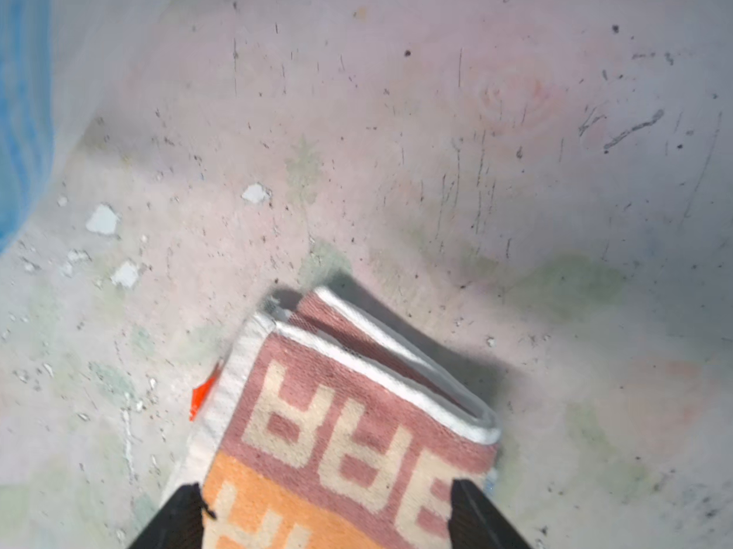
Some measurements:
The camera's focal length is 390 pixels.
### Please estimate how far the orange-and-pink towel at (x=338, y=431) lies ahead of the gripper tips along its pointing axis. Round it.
about 8 centimetres

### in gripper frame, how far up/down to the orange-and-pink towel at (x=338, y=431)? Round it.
down: 7 centimetres

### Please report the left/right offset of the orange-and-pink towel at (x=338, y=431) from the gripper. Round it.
right: 1 centimetre

